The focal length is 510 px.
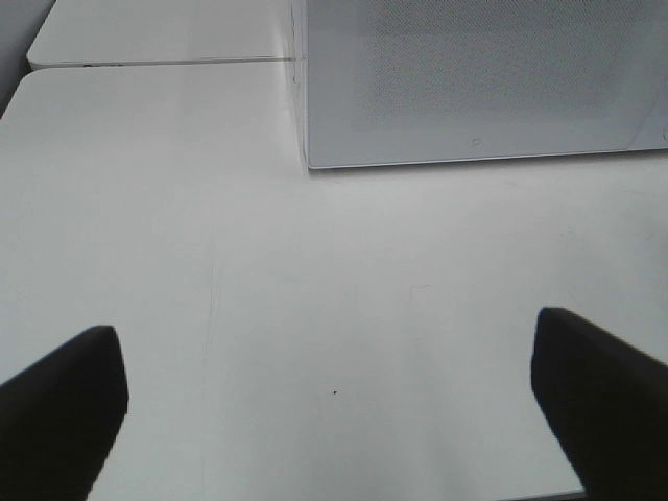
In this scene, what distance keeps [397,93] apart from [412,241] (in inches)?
5.42

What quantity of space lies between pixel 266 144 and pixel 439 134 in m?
0.192

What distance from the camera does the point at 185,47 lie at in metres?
0.720

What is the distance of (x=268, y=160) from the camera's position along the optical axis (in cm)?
56.0

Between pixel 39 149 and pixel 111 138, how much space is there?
0.245 feet

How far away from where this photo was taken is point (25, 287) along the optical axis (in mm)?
442

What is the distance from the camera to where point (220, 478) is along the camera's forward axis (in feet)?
1.115

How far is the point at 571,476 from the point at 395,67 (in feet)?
1.116

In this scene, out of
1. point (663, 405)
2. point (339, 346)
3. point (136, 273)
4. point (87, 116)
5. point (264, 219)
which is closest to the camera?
point (663, 405)

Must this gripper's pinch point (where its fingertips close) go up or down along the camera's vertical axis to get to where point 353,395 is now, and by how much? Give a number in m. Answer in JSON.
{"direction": "down", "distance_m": 0.092}

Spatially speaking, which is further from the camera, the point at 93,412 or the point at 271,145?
the point at 271,145

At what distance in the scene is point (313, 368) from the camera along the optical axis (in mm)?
394

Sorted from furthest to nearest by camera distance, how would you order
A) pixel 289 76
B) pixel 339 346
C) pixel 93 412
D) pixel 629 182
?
pixel 289 76, pixel 629 182, pixel 339 346, pixel 93 412

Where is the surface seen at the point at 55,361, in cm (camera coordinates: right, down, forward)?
(-5.2, 2.5, 9.8)

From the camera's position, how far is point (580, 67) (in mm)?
478

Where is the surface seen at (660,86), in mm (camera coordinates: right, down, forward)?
(317, -137, 503)

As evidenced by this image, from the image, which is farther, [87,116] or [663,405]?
[87,116]

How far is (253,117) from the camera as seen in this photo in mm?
613

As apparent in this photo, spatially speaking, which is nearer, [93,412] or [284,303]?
[93,412]

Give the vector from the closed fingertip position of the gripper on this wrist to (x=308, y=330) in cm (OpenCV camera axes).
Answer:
(-1.9, 5.1, 29.6)

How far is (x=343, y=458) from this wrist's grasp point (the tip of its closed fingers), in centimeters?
26.0

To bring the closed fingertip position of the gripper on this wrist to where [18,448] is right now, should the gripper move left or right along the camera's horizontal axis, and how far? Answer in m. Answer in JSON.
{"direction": "left", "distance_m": 0.050}

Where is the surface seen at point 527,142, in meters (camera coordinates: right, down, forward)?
(0.203, -0.089, 0.538)

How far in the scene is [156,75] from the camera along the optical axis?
2.203 feet

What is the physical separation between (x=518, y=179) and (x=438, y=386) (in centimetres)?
26.0

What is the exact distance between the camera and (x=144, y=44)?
72.4 cm

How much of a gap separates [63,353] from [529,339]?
38.3cm
